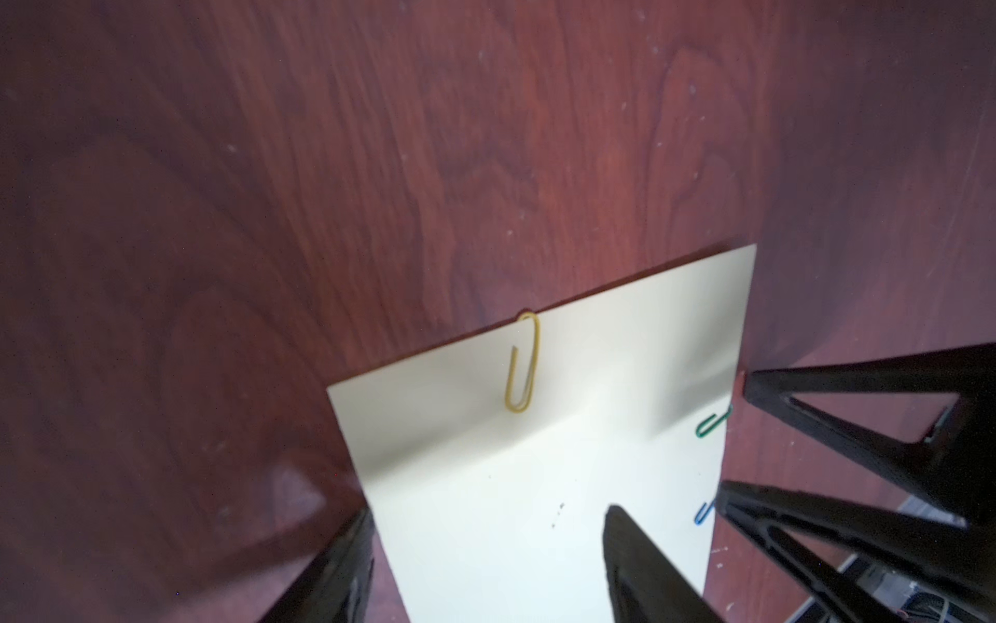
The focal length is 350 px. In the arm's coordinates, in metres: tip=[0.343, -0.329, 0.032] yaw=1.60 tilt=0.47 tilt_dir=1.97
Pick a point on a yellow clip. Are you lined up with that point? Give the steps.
Yellow clip: at (520, 407)
Where the gripper would land: (470, 482)
Error right in the image ≈ 0.017 m
Error up in the image ≈ 0.021 m
Image right, in the arm's axes = (cos(yaw), sin(yaw)) = (cos(1.60), sin(1.60)) = (-0.029, 1.000)
Image up, in the arm's axes = (-sin(yaw), cos(yaw)) = (-1.000, -0.029)
Move = error right × image right + error up × image up = 0.017 × (-0.029, 1.000) + 0.021 × (-1.000, -0.029) = (-0.021, 0.016) m
Goal = tip + move = (0.343, -0.329) + (-0.021, 0.016) = (0.322, -0.313) m
Distance to move = √((-0.021)² + 0.016²) = 0.026 m
Lined up (within 0.02 m)? 0.026 ≥ 0.02, so no
